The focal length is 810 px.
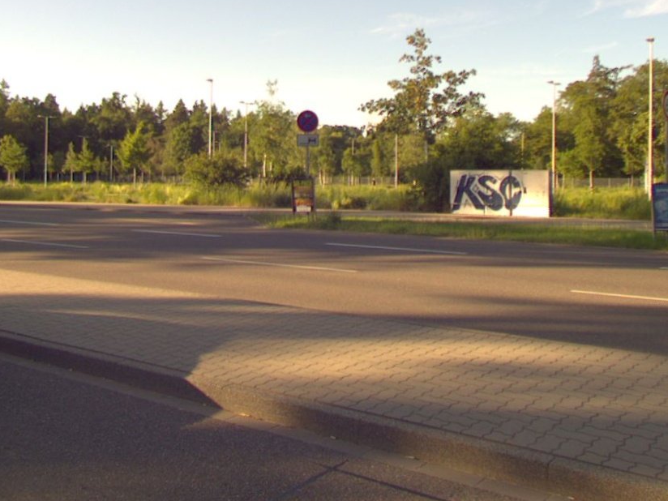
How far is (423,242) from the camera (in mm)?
17724

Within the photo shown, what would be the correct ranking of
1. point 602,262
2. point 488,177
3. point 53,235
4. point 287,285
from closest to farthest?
point 287,285, point 602,262, point 53,235, point 488,177

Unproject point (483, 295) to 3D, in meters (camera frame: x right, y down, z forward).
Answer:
(1.68, 0.48, 9.61)

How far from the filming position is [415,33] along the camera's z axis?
28.7 metres

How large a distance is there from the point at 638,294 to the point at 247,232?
39.6 ft

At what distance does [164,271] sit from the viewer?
11553 millimetres

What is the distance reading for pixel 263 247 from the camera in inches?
610

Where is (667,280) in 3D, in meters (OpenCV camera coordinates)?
(4.25, 0.33, 11.17)

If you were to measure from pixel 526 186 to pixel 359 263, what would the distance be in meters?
14.0

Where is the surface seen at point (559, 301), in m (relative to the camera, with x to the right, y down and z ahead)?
(2.36, 0.51, 9.08)

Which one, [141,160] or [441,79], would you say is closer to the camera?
[441,79]

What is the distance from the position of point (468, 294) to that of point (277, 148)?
23.7 metres

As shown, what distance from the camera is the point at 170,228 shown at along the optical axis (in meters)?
21.9

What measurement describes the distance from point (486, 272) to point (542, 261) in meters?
1.86

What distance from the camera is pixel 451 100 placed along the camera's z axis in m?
27.9

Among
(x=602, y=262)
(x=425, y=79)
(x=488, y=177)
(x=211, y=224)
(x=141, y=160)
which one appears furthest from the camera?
(x=141, y=160)

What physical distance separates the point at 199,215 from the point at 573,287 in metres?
18.3

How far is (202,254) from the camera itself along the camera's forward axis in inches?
568

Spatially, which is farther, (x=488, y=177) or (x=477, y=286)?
(x=488, y=177)

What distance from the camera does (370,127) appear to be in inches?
1152

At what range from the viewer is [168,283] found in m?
10.2

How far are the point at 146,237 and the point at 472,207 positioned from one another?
1242 cm

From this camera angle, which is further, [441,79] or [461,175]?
[441,79]
